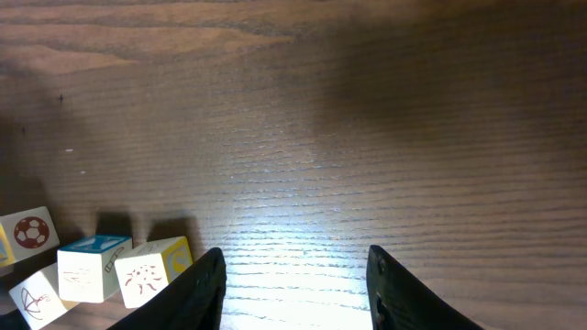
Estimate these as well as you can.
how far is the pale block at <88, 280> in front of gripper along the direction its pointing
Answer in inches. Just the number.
2.3

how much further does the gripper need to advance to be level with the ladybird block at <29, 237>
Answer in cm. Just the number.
8.1

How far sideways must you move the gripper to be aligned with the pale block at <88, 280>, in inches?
left: 4.7

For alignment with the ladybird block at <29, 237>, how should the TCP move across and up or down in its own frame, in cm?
left: 17.0; down: 5.3

